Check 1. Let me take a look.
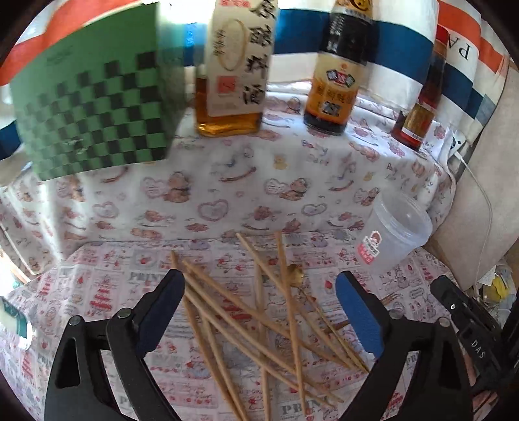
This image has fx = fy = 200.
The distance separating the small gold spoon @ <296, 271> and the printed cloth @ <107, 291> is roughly 25.4cm.
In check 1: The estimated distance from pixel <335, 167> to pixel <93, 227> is 32.6cm.
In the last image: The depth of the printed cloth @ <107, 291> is 19.3cm.
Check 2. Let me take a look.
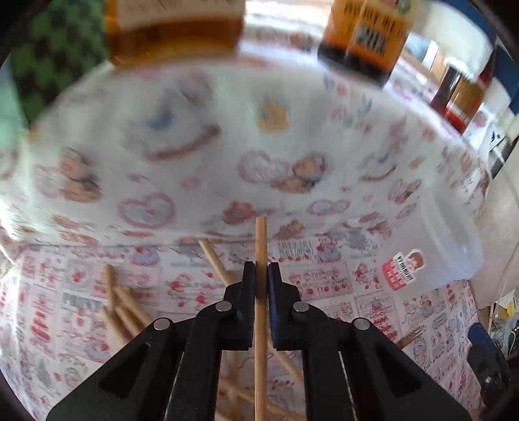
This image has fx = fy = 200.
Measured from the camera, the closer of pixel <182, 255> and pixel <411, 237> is pixel <411, 237>.
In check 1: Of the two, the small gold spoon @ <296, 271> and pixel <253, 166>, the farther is the small gold spoon @ <296, 271>.
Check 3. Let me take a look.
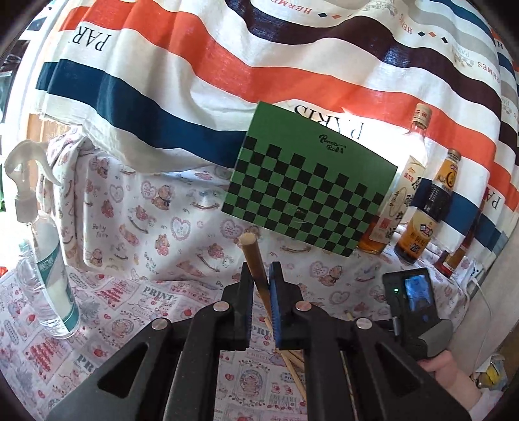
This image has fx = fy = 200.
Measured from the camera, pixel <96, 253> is 27.6cm away.
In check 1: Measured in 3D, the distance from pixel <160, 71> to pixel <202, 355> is 26.0cm.
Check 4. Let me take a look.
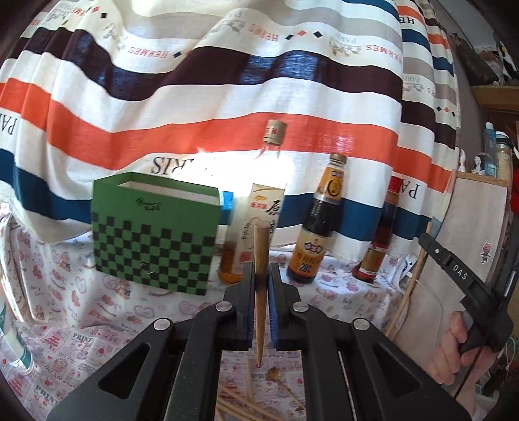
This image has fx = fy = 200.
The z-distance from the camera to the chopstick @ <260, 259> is 11.6cm.
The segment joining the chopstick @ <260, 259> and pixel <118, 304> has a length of 29.1cm.
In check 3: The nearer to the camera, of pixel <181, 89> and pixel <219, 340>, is pixel <219, 340>.
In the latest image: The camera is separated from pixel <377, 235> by 39.6cm.
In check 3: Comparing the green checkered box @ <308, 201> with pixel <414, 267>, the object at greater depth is pixel <414, 267>.
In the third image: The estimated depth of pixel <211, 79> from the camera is 22.9cm.
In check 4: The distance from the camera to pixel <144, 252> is 22.1cm.
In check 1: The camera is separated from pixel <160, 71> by 10.0cm.
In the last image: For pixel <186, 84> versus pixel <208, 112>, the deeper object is pixel <208, 112>.
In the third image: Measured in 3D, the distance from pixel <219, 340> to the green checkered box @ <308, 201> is 17.8cm.
